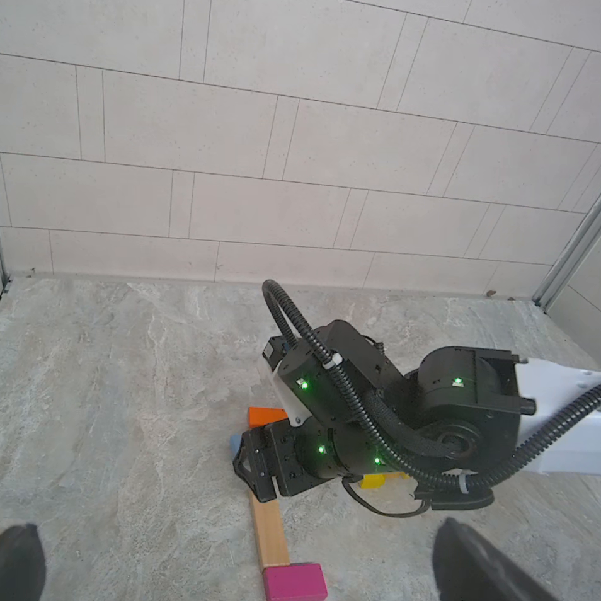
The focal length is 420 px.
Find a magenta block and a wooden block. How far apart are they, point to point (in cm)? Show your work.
Magenta block: pixel (297, 581), depth ≈ 41.5 cm
Wooden block: pixel (268, 521), depth ≈ 45.5 cm
Difference in the image plane ≈ 4.5 cm
Depth difference = 45.5 - 41.5 = 4.0 cm
Straight-line distance = sqrt(difference in the image plane^2 + depth difference^2) = sqrt(4.5^2 + 4.0^2) = 6.0 cm
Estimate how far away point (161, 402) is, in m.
0.556
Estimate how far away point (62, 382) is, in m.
0.556
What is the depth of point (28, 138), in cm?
62.6
